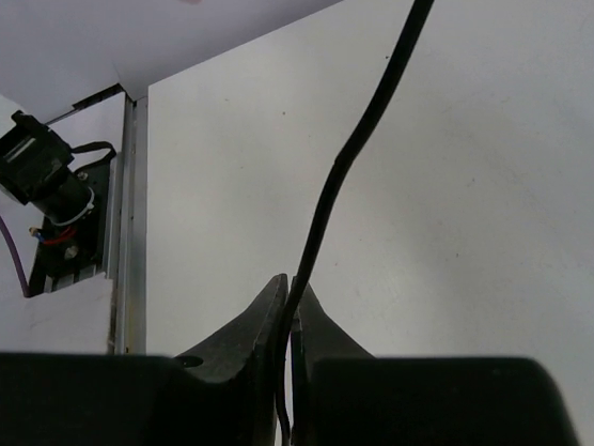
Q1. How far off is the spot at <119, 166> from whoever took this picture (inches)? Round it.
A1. 24 inches.

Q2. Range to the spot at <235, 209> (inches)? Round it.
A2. 19 inches.

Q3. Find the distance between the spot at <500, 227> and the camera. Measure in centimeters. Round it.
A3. 36 centimeters.

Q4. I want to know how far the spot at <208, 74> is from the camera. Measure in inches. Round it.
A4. 28 inches.

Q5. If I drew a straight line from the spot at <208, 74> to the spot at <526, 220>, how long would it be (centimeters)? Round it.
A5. 56 centimeters.

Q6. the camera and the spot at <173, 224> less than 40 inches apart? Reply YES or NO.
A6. YES.

